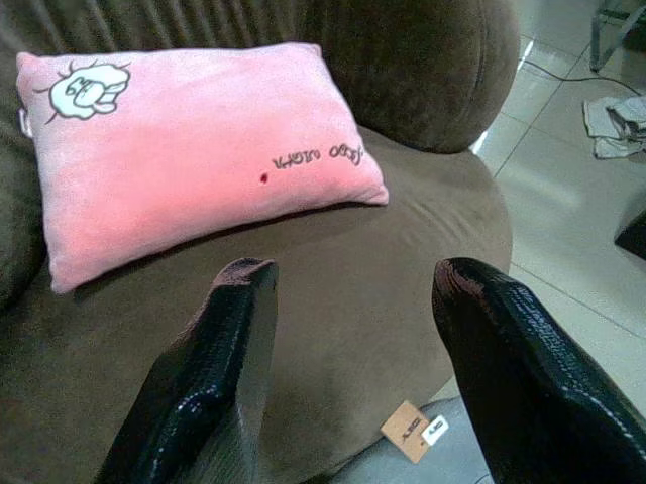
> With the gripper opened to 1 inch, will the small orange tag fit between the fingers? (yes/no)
No
